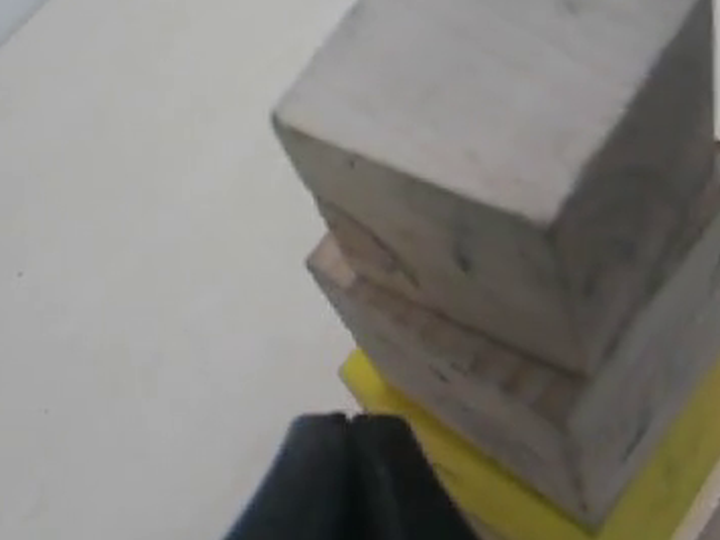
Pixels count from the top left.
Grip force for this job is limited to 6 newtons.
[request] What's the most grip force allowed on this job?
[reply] The grip force limit is 6 newtons.
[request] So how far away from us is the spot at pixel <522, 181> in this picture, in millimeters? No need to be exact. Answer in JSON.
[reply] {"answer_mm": 105}
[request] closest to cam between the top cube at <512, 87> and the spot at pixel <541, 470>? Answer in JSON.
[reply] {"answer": "top cube at <512, 87>"}
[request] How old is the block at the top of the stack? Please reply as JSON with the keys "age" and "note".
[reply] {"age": null, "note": "The block's age can't be told from the photo."}
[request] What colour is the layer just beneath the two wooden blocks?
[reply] Bright yellow
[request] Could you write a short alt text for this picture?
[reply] A blurry close-up of stacked blocks beside a pale surface, with dark gripper tips at the bottom edge.
